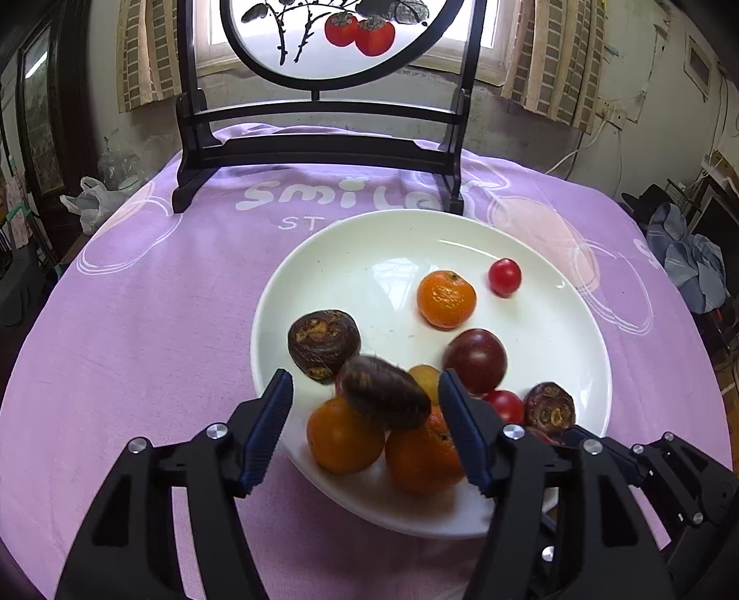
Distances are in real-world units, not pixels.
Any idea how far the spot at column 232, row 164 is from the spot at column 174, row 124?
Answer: 839 mm
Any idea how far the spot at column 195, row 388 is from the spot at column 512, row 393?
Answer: 198 mm
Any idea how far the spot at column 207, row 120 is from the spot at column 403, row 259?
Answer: 311 mm
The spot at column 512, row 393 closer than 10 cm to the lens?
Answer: no
